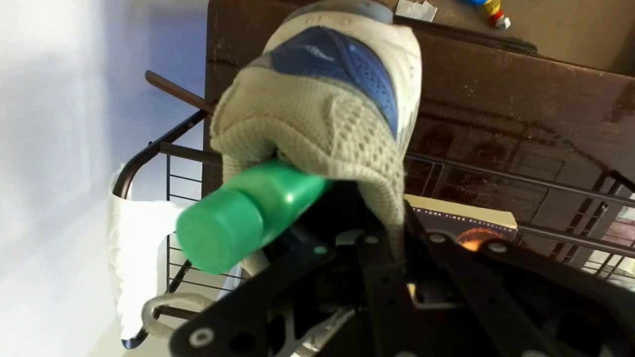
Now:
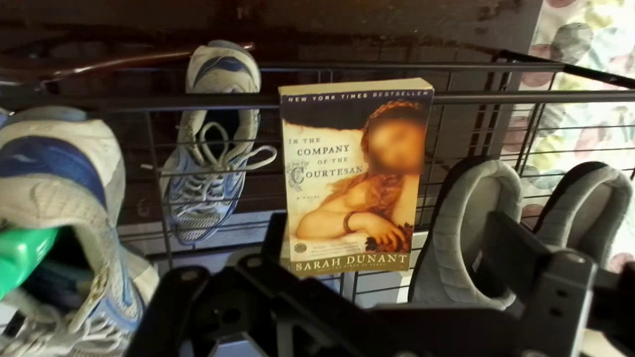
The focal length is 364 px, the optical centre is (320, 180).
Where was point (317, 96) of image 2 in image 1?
[428, 211]
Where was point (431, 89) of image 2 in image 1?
[515, 228]
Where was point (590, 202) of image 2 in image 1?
out of view
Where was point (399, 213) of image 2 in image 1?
hidden
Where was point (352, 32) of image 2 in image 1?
[470, 126]
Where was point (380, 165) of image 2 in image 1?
hidden
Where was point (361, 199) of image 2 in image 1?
hidden
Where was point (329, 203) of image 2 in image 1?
hidden
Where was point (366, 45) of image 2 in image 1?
[480, 139]
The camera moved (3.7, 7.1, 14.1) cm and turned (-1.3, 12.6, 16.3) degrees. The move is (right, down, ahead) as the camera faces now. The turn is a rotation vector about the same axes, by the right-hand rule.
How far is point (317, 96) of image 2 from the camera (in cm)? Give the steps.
Same point in image 1: (428, 211)
Lens distortion: small
Without the rotation = (428, 211) rotated by (1.3, -12.6, -16.3) degrees = (349, 182)
Parallax in y = 182 - 96 = 86 px
Pixels from centre = 182 - 180 = 2 px
Depth = (focal length * move down - pixels from centre * move ahead) / parallax = (364 * 7.1 - 2 * 14.1) / 86 = (2584.4 - 28.2) / 86 = 2556.2 / 86 = 29.7 cm
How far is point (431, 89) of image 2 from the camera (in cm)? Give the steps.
Same point in image 1: (515, 228)
Lens distortion: small
Without the rotation = (515, 228) rotated by (1.3, -12.6, -16.3) degrees = (426, 175)
Parallax in y = 175 - 89 = 86 px
Pixels from centre = 175 - 180 = -5 px
Depth = (focal length * move down - pixels from centre * move ahead) / parallax = (364 * 7.1 - (-5) * 14.1) / 86 = (2584.4 - (-70.5)) / 86 = 2654.9 / 86 = 30.9 cm
